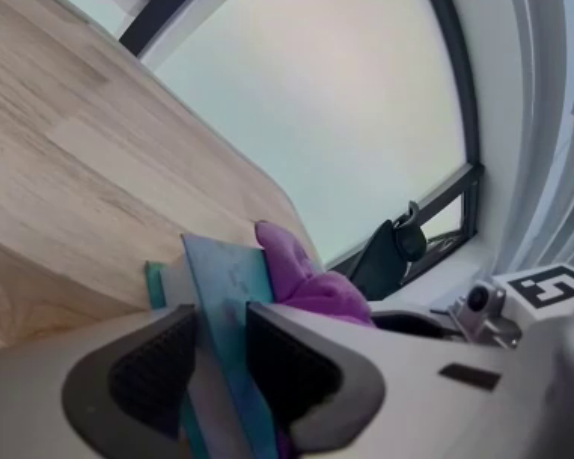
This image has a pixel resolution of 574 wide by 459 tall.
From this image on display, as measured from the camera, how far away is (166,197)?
0.528 feet

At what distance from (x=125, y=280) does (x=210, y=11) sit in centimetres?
80.3

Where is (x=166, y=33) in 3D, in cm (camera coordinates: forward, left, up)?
(47.6, 33.1, 60.6)

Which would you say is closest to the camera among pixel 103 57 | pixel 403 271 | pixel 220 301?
pixel 220 301

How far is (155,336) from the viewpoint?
66 mm

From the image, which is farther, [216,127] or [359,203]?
[359,203]

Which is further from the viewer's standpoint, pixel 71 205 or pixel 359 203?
pixel 359 203

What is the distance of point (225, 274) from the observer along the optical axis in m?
0.118

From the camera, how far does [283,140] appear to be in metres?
0.882

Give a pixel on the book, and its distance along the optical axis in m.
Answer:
[229,325], 0.107 m

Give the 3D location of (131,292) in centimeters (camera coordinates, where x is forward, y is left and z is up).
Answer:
(9.6, 7.5, -3.5)

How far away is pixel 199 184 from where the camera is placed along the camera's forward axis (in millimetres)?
225

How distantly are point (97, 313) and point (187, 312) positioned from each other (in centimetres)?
4.0

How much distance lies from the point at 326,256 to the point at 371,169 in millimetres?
643

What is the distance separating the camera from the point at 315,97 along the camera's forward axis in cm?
79.5

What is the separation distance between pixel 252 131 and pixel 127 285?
0.825 meters

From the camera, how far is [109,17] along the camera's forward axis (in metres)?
0.346

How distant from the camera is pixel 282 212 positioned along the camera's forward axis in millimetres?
468
